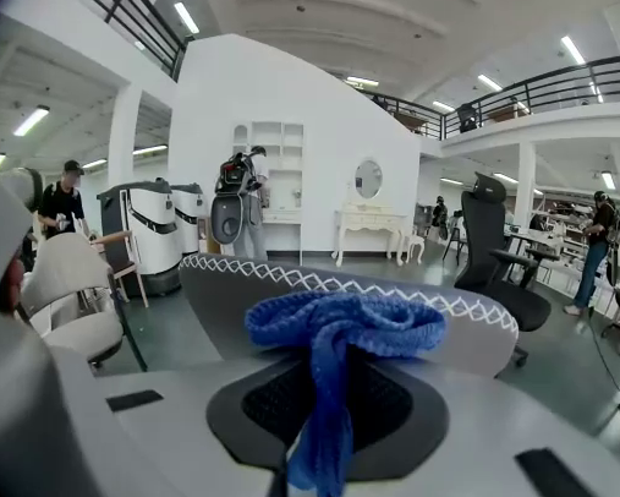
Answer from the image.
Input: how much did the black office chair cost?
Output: can't tell from the photo
Input: Tell me which of the surface at (450, 152) and the white dressing table at (368, 220) is more distant from the lens.
Output: The surface at (450, 152)
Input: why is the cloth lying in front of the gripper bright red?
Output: it isn't red, the cloth is blue.
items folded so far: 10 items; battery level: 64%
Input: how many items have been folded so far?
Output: 10 items
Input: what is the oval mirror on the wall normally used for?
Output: it's normally used for looking at your own reflection.
